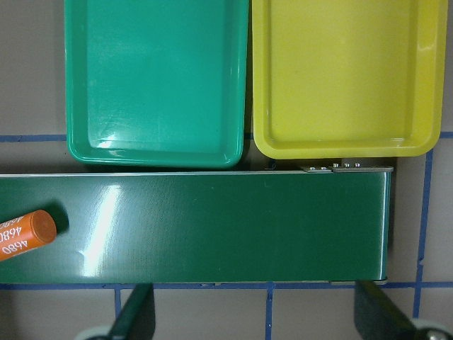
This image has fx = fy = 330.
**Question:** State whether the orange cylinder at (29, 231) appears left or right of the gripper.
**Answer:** Left

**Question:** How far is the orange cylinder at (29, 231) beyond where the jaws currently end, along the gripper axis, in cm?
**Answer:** About 24.9cm

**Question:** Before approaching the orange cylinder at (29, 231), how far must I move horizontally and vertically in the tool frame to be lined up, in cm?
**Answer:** Left by 26.3cm; down by 4.8cm

